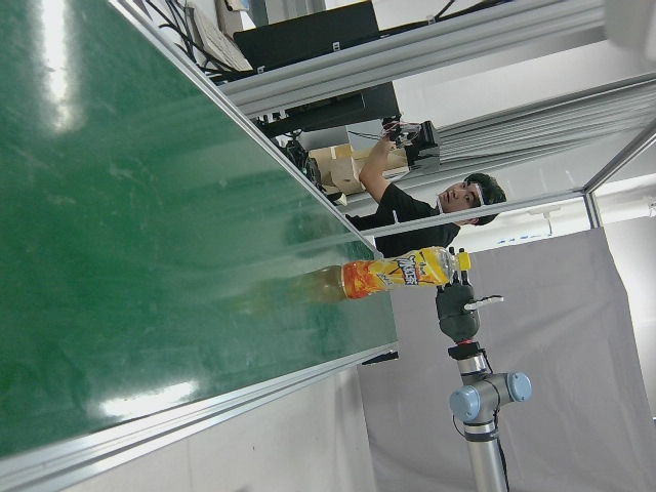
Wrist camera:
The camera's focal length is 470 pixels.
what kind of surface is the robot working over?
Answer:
A smooth, shiny green tabletop with a metal frame edge.
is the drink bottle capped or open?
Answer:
It's capped.
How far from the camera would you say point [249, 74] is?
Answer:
around 68cm
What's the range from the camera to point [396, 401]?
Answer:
around 169cm
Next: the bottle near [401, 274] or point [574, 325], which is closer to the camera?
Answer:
the bottle near [401, 274]
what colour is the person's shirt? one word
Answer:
Black
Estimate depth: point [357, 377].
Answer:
around 173cm
